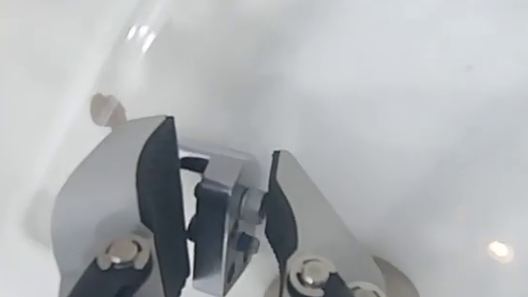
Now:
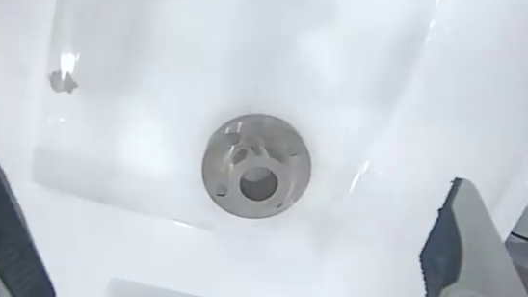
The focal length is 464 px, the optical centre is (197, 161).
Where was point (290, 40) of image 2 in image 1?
[469, 175]
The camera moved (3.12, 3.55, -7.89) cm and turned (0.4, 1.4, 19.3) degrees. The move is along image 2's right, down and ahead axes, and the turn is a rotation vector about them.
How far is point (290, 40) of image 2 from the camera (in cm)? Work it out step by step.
Match in image 1: (469, 175)
Lens distortion: small
Corrected for the turn = (469, 175) rotated by (-0.4, -1.4, -19.3) degrees = (444, 90)
Parallax in x = 444 - 290 = 154 px
Pixels from centre = 444 - 197 = 247 px
Depth = (focal length · move right - pixels from centre · move ahead) / parallax = (464 · 3.12 - 247 · (-7.89)) / 154 = (1447.68 - (-1948.83)) / 154 = 3396.51 / 154 = 22.1 cm
